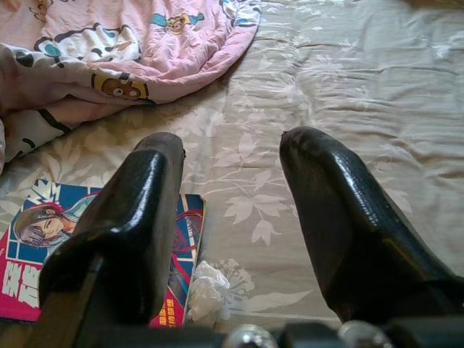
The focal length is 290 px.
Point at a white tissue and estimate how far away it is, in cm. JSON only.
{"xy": [210, 286], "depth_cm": 27.4}
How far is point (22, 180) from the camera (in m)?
0.364
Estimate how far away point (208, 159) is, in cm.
39.1
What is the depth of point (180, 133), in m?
0.420
